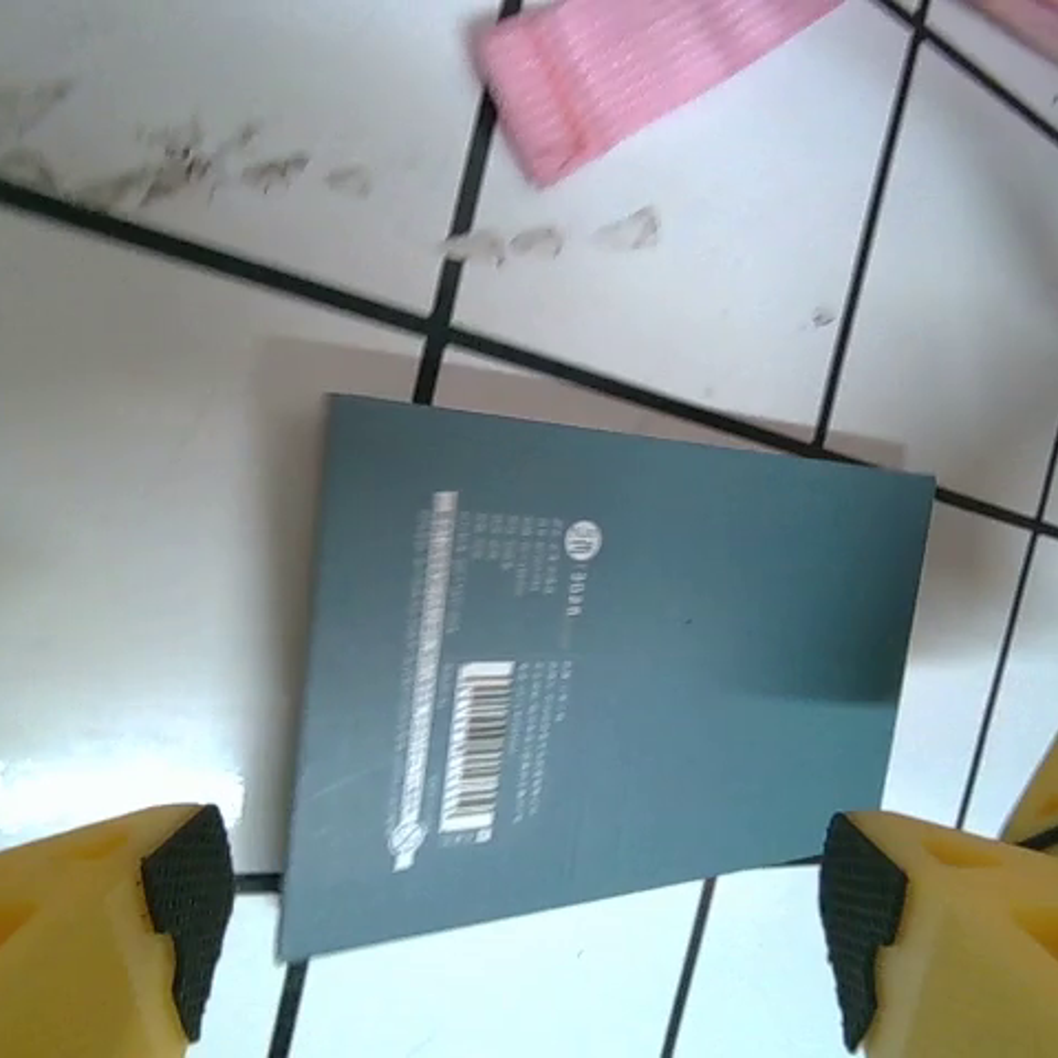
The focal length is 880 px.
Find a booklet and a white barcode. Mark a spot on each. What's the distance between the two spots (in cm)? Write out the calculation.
Booklet: at (605, 684), depth: about 16.5 cm
White barcode: at (483, 748), depth: about 15.3 cm
Difference in the image plane: about 2.4 cm
Depth difference = 16.5 - 15.3 = 1.2 cm
Distance = sqrt(difference in the image plane^2 + depth difference^2) = sqrt(2.4^2 + 1.2^2) = 2.7 cm
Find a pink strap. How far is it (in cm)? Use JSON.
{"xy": [627, 67], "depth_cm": 15.9}
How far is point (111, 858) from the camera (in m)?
0.08
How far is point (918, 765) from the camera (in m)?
0.24
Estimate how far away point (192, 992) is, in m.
0.09
